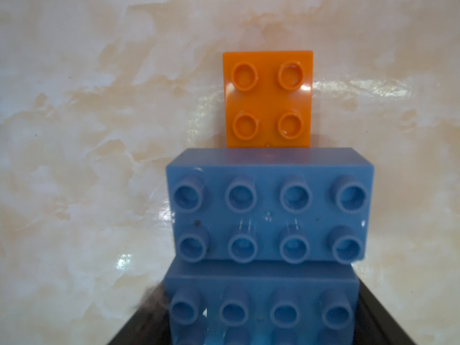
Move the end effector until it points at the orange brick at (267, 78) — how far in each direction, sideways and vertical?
0.004 m to the right, then 0.074 m up
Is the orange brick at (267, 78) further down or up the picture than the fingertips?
Up
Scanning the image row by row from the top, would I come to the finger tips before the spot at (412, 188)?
No
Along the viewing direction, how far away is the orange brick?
Approximately 0.083 m
